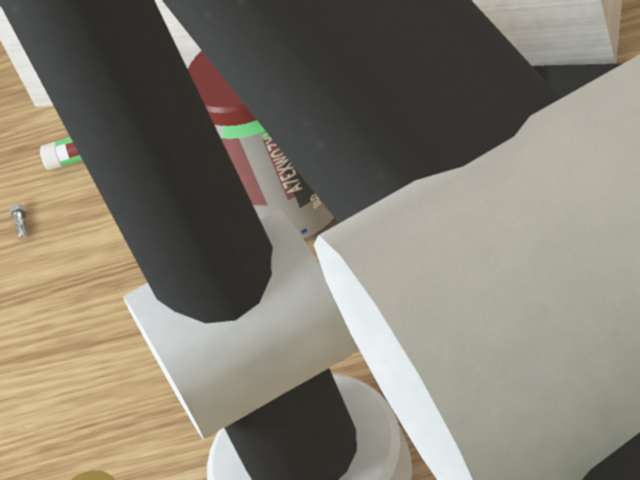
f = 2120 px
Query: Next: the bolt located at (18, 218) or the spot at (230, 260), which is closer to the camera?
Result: The spot at (230, 260)
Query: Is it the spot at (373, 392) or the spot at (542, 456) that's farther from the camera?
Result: The spot at (373, 392)
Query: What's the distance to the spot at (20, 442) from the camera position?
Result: About 120.4 centimeters
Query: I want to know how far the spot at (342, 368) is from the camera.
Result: About 117.7 centimeters
